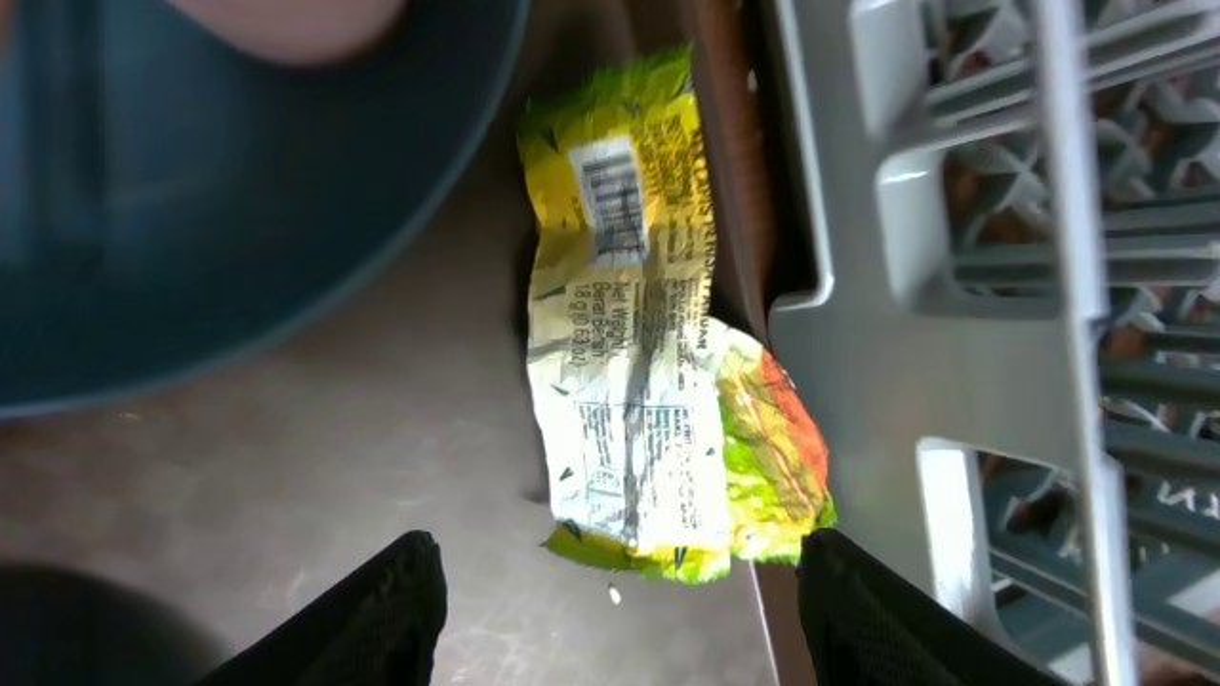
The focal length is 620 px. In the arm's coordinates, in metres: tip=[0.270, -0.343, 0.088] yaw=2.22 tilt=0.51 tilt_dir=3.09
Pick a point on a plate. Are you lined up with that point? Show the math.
Plate: pixel (231, 191)
Going straight down, the gripper lands at: (505, 436)
Gap right in the picture: about -0.067 m
Gap up in the picture: about 0.066 m
Picture right, in the arm's axes = (cos(yaw), sin(yaw)) = (cos(2.22), sin(2.22)) = (-0.605, 0.797)
Picture up, in the arm's axes = (-sin(yaw), cos(yaw)) = (-0.797, -0.605)
Move = gap right * picture right + gap up * picture up = -0.067 * (-0.605, 0.797) + 0.066 * (-0.797, -0.605) = (-0.012, -0.093) m
New position = tip + move = (0.270, -0.343) + (-0.012, -0.093) = (0.258, -0.436) m
Length of the move = sqrt((-0.012)^2 + (-0.093)^2) = 0.094 m
Lined up (within 0.02 m)? 0.094 >= 0.02, so no
